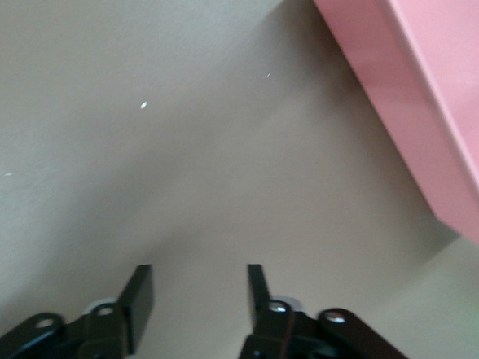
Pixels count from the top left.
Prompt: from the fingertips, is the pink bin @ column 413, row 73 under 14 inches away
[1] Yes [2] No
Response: 1

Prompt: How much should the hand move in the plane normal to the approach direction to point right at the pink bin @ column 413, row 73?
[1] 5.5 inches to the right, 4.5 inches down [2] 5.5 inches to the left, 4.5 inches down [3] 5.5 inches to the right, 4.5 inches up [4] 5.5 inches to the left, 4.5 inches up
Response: 3

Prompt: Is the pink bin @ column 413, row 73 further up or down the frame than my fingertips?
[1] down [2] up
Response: 2

